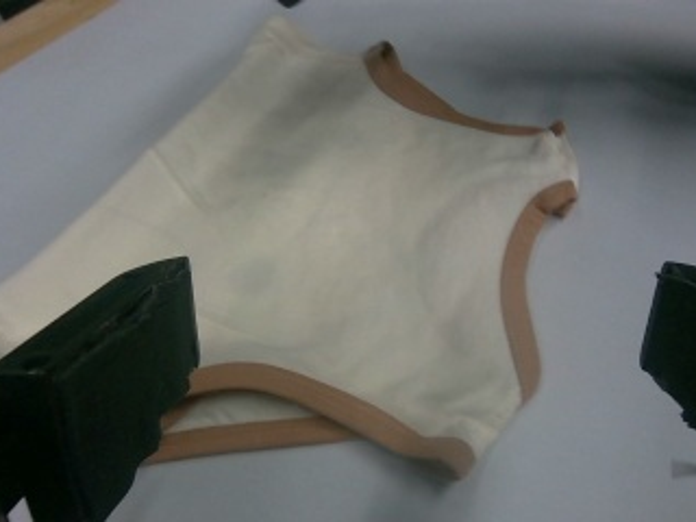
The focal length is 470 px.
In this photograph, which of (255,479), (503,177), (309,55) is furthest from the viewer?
(309,55)

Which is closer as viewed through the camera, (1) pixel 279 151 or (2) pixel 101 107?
(1) pixel 279 151

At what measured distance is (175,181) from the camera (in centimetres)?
27.3

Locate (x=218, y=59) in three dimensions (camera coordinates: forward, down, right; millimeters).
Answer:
(346, -145, -93)

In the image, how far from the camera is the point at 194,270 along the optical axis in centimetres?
23.5

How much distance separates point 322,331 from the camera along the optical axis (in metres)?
0.212

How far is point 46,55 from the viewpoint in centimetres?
35.7

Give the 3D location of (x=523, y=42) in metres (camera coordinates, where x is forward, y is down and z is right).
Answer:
(0.352, -0.167, 0.134)

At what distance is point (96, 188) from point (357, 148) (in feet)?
0.489

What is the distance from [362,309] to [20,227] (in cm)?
18.6

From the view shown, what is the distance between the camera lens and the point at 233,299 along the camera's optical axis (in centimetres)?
22.5

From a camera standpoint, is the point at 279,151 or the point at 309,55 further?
the point at 309,55

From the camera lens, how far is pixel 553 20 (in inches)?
14.57

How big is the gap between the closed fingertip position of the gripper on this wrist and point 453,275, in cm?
12.1

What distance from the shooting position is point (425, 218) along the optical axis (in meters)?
0.249

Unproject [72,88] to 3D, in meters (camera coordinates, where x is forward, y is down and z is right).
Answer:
(0.330, -0.117, -0.186)

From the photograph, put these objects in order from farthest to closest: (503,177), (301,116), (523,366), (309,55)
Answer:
(309,55)
(301,116)
(503,177)
(523,366)

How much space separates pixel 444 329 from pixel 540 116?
0.174 m

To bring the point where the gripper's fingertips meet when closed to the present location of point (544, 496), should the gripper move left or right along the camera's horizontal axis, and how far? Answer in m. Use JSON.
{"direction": "right", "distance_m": 0.056}

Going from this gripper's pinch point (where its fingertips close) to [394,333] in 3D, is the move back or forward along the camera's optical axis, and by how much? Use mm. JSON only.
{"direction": "forward", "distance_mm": 99}

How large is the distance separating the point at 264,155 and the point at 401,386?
16.1 cm

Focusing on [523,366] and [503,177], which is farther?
[503,177]

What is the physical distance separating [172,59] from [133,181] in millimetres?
125

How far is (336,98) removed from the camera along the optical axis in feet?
1.030

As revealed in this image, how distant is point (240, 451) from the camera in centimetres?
18.4

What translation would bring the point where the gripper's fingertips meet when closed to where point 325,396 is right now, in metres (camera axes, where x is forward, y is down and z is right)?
(0.080, 0.053, -0.026)

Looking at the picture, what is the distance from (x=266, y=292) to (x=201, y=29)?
0.842 ft
